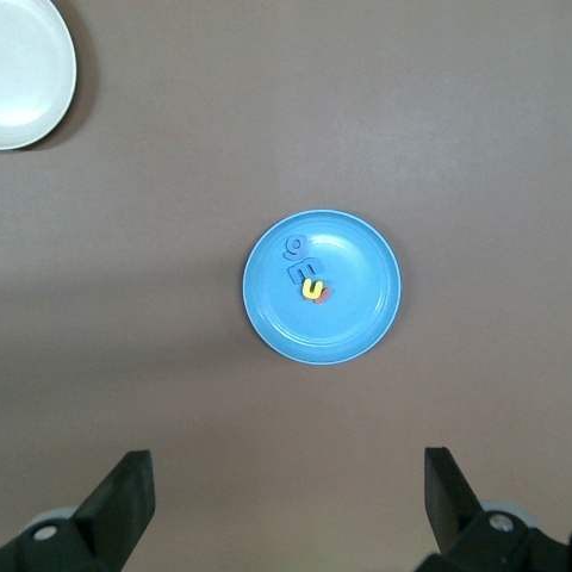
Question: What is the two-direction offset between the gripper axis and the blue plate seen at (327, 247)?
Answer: The sideways and vertical offset from the gripper's axis to the blue plate seen at (327, 247) is 2.3 centimeters to the right and 6.2 centimeters up.

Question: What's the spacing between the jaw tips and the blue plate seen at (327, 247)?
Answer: The Euclidean distance from the gripper fingertips to the blue plate seen at (327, 247) is 43.9 centimeters.

